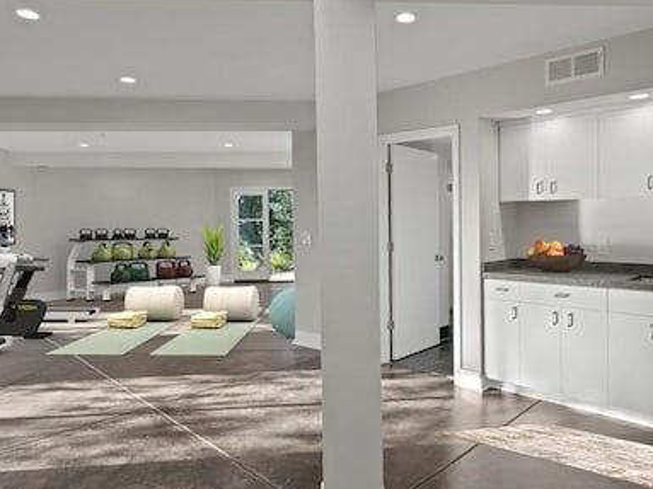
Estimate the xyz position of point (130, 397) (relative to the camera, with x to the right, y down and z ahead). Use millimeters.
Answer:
(-1549, 1220, 4846)

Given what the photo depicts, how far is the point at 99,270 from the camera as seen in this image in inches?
466

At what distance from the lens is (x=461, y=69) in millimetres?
4505

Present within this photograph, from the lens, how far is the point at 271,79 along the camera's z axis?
16.2ft

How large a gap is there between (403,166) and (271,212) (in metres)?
8.28

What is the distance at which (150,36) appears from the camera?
3.90 metres

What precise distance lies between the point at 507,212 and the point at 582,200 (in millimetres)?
615

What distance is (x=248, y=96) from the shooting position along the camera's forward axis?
221 inches

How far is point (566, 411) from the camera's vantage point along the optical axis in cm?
406

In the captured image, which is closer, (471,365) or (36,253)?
(471,365)

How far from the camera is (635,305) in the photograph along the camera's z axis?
12.0 feet

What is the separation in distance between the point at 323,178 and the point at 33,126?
450 centimetres

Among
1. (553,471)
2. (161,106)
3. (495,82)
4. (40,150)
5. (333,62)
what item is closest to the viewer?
(333,62)

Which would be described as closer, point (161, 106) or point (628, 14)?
point (628, 14)

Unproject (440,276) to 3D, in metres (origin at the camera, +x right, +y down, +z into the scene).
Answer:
(1.34, 0.37, 6.67)

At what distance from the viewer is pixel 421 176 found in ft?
19.2

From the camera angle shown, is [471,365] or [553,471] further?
[471,365]

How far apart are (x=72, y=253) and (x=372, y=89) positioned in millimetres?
9992

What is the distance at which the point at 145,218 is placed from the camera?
12.6 metres

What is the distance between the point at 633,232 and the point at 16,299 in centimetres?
717

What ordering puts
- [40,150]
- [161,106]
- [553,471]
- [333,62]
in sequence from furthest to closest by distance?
1. [40,150]
2. [161,106]
3. [553,471]
4. [333,62]

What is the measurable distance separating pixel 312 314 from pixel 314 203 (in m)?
1.26

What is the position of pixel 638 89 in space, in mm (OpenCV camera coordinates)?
(2025, -1007, 3547)
